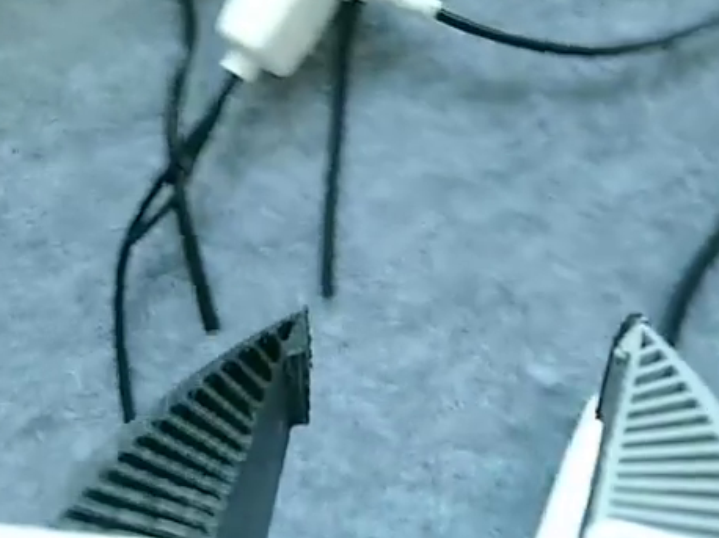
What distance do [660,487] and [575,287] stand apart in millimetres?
128

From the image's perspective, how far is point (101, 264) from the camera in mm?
259

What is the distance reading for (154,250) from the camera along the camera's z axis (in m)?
0.253

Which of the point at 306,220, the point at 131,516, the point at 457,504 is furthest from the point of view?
the point at 306,220

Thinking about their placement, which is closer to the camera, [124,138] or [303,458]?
[303,458]

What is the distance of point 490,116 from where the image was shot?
22.4cm

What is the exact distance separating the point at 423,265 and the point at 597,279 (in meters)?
0.051

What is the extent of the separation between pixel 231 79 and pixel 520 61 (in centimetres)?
9.3

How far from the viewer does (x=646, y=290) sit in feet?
0.668

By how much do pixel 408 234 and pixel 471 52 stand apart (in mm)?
63

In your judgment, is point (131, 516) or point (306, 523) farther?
point (306, 523)

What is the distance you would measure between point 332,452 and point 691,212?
128mm

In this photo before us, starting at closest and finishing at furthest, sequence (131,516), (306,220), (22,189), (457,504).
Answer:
(131,516) < (457,504) < (306,220) < (22,189)

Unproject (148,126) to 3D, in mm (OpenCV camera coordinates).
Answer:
(-79, -53, 262)

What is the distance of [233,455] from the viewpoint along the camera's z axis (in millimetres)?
95

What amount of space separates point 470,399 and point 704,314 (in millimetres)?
69

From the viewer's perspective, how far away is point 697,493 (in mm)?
85

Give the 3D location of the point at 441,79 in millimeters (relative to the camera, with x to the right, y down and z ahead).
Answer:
(27, -62, 231)

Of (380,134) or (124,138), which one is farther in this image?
(124,138)

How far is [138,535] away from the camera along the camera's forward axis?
8.2 centimetres

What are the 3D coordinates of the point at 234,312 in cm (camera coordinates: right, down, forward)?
(-4.2, 1.5, 24.1)

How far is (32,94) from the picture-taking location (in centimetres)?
28.1

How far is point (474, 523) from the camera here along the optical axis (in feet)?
0.686
